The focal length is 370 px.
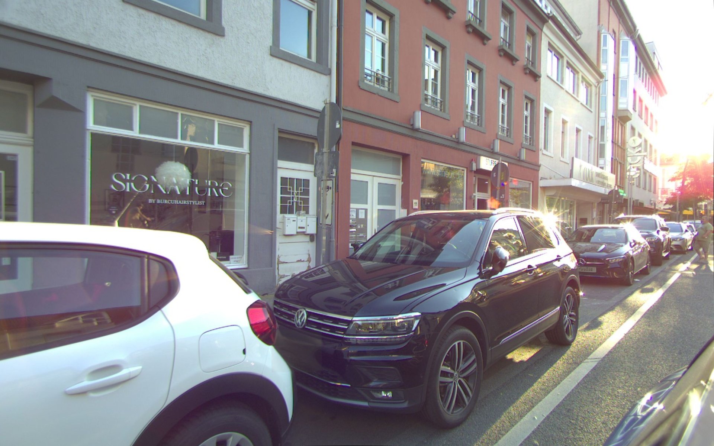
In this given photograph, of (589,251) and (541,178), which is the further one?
(541,178)

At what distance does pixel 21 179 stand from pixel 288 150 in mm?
5088

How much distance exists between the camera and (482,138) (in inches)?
490

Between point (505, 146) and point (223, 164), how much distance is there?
10.2 m

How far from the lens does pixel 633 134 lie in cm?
3036

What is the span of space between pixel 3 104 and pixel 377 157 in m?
6.84

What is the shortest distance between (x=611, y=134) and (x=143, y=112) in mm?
26691

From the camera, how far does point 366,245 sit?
171 inches

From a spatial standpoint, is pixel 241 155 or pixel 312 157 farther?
pixel 312 157

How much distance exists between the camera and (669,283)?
29.2ft

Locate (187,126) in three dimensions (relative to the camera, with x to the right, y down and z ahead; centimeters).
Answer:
(-265, -142, 594)

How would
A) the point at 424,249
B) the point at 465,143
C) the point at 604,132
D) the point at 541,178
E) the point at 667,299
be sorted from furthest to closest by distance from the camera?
the point at 604,132, the point at 541,178, the point at 465,143, the point at 667,299, the point at 424,249

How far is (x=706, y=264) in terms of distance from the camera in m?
12.7

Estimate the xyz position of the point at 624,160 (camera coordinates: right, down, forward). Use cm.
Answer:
(2067, -429, 2799)

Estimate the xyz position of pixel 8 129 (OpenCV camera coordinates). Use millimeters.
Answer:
(-4440, -1103, 4769)

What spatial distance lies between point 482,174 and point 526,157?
263 centimetres

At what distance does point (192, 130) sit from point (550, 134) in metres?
16.7

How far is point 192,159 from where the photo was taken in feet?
30.9

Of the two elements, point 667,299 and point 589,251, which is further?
point 589,251

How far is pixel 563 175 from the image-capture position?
1565 centimetres

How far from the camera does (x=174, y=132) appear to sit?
5.74 meters

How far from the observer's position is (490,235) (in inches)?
140

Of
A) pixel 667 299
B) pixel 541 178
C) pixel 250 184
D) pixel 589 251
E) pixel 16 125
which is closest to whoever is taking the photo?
pixel 16 125
